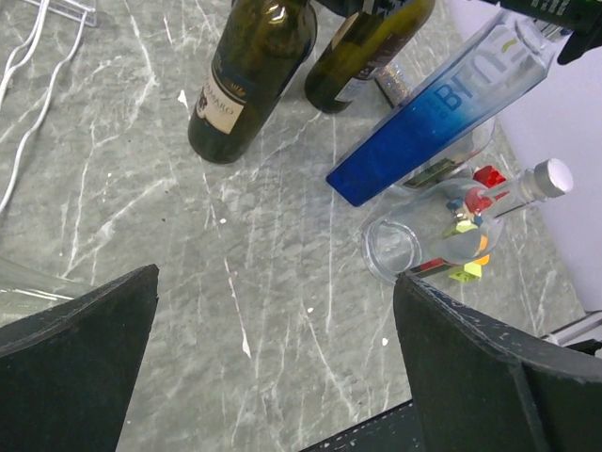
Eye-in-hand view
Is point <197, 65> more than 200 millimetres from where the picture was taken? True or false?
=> true
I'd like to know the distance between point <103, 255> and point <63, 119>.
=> approximately 154 millimetres
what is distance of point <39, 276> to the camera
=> approximately 361 millimetres
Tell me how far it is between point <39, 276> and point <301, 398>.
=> approximately 284 millimetres
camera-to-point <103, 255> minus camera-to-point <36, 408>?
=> approximately 321 millimetres
